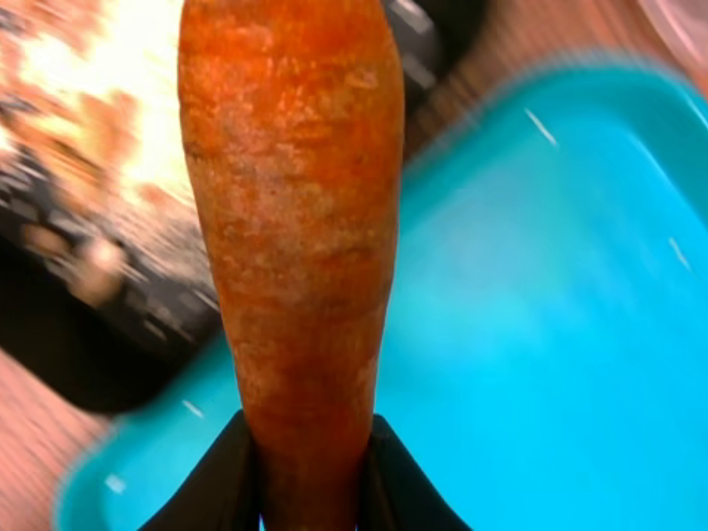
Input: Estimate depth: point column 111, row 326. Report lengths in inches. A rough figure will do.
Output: Roughly 7 in from the viewpoint.
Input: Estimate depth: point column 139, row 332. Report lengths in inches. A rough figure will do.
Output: Roughly 7 in from the viewpoint.
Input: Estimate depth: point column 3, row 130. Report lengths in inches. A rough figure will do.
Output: Roughly 6 in from the viewpoint.
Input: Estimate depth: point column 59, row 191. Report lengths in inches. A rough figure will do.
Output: Roughly 7 in from the viewpoint.
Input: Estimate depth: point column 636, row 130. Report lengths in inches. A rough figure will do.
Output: Roughly 7 in from the viewpoint.
